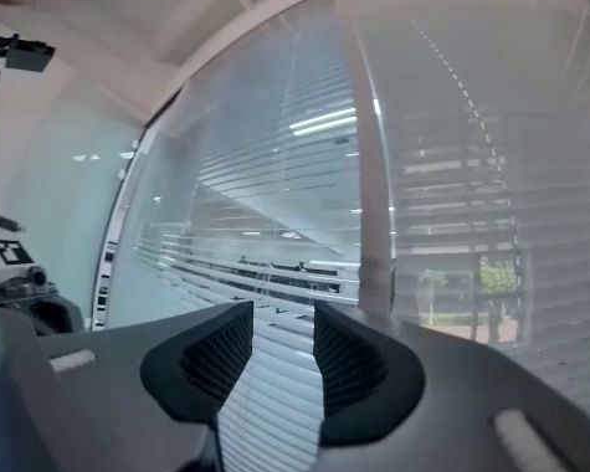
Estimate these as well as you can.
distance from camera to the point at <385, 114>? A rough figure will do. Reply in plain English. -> Roughly 21 cm from the viewpoint.
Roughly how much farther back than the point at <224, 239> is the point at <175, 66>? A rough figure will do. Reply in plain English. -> by 98 cm
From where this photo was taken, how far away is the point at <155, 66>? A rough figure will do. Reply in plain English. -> Around 115 cm.
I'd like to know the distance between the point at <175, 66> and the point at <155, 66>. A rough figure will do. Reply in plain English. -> Estimated: 26 cm.
